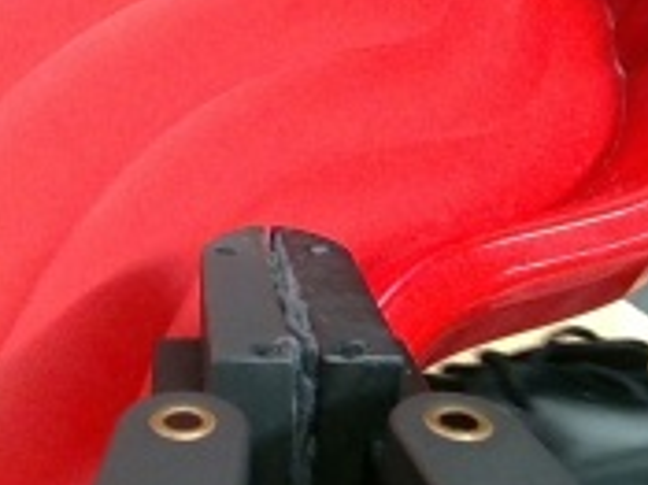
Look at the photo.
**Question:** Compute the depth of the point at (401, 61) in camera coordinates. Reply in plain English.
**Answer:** Approximately 0.169 m.

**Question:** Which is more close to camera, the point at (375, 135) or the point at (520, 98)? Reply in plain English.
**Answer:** The point at (375, 135), I think.

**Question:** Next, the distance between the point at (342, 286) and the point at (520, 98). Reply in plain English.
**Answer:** Close to 0.104 m.

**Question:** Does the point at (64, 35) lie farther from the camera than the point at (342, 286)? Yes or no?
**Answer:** Yes.

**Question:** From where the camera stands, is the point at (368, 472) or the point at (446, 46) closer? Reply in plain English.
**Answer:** It looks like the point at (368, 472) is nearer.

